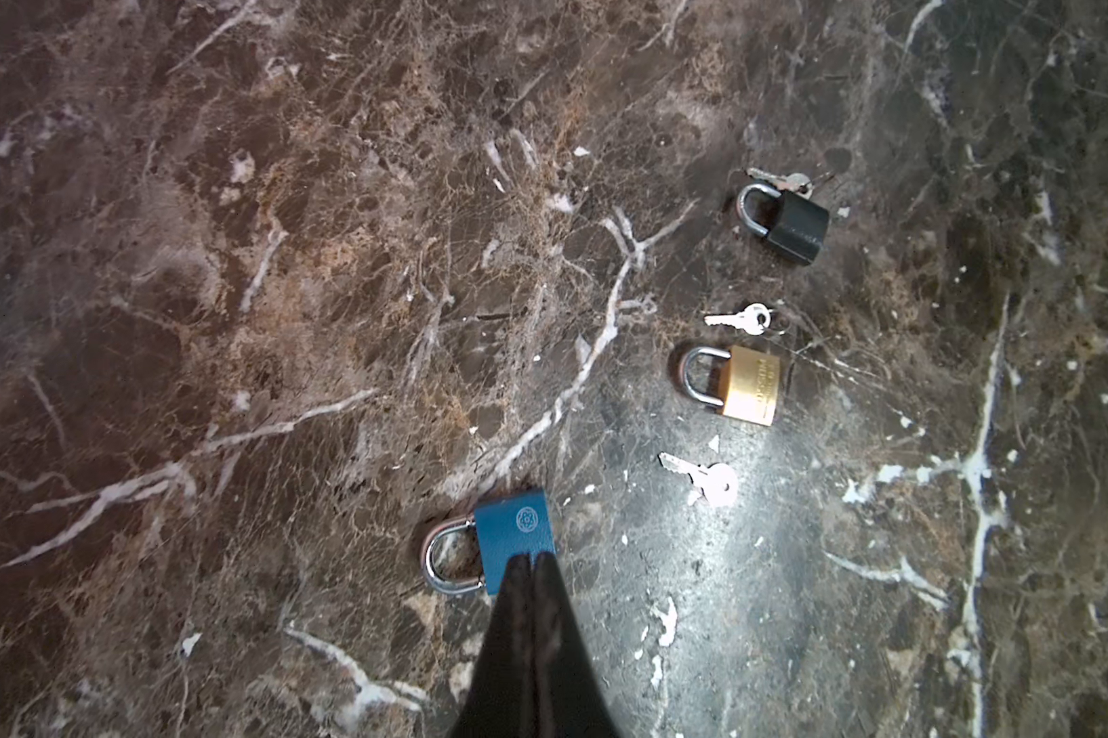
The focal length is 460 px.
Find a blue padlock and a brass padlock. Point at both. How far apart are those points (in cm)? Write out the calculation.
Blue padlock: at (514, 530), depth ≈ 21.1 cm
Brass padlock: at (749, 375), depth ≈ 23.6 cm
Gap in the image plane ≈ 13.7 cm
Depth gap = 23.6 - 21.1 = 2.5 cm
Straight-line distance = √(gap in the image plane² + depth gap²) = √(13.7² + 2.5²) = 13.9 cm
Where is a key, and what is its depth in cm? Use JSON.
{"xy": [753, 319], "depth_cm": 24.9}
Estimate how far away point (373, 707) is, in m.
0.21
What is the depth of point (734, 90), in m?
0.27
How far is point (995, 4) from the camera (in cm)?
29.7
